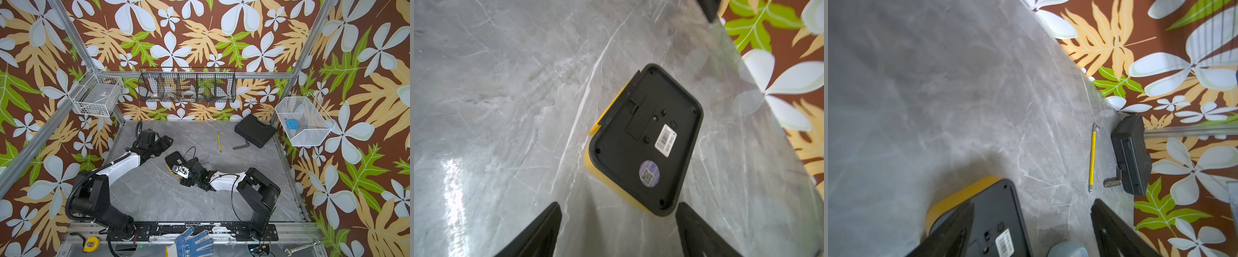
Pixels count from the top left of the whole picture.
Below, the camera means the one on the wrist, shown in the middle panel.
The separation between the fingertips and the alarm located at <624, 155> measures 5.0 cm.
